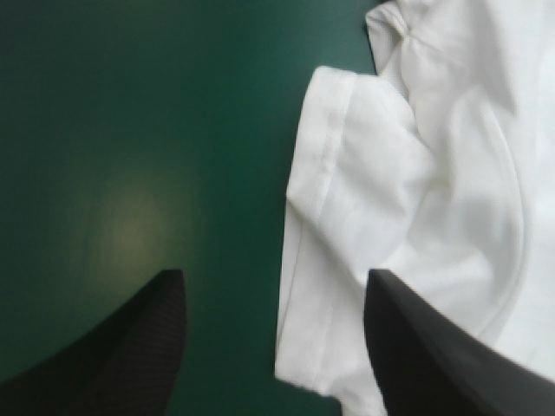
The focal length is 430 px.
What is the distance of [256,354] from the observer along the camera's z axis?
0.24 meters

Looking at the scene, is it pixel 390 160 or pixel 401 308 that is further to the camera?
pixel 390 160

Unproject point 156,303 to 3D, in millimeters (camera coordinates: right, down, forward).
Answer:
(-26, 26, 95)

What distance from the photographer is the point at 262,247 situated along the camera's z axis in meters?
0.24

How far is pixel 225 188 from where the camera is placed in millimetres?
239

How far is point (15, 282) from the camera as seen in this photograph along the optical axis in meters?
0.25

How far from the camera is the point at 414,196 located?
8.66 inches

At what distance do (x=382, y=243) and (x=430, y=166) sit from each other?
4.6 cm

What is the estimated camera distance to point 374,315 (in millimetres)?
110

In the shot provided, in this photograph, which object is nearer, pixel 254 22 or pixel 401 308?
pixel 401 308

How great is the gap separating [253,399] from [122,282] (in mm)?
97

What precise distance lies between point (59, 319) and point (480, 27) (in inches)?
10.67

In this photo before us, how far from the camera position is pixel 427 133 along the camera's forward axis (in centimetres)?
22.2

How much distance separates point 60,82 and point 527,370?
0.829 feet

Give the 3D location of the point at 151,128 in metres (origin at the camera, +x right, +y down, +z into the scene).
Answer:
(-0.069, -0.033, 0.241)

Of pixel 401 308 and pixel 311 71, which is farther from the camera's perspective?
pixel 311 71

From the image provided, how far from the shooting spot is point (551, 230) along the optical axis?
8.76 inches

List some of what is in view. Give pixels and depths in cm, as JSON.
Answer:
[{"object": "T-shirt", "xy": [467, 174], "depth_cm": 20.8}, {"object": "sleeve", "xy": [325, 217], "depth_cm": 22.8}]
